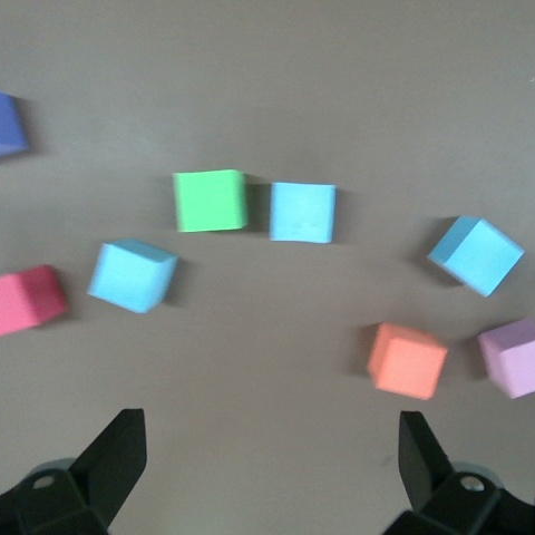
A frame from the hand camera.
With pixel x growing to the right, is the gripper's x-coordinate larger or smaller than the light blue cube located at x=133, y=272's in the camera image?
larger
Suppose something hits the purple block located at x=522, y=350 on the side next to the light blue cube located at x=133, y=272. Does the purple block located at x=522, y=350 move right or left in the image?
right
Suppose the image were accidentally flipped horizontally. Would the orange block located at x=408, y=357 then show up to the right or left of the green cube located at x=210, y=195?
left
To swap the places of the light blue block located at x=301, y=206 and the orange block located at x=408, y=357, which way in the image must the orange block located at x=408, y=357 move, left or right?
left
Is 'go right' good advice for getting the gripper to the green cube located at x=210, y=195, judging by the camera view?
no
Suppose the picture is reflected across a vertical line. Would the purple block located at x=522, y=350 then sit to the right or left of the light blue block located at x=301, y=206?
left
